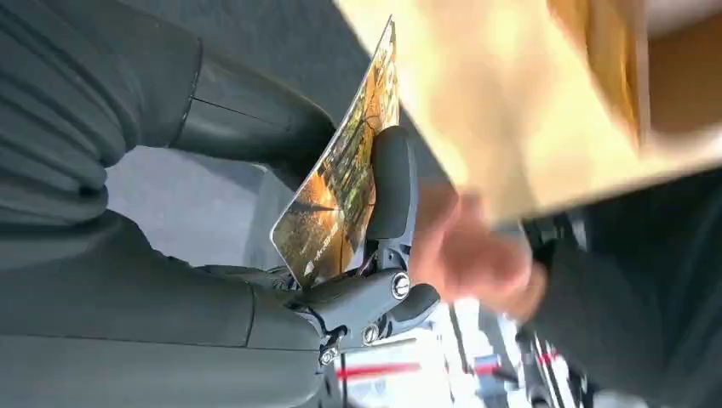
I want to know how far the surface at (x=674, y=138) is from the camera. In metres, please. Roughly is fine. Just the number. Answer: 0.15
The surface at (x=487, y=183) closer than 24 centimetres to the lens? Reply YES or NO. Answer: NO
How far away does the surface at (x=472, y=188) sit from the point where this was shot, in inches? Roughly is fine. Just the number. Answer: 18
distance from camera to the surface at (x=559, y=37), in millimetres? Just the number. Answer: 272
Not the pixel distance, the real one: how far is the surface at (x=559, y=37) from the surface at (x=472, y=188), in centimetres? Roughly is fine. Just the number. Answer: 21
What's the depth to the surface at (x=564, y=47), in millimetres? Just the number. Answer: 280
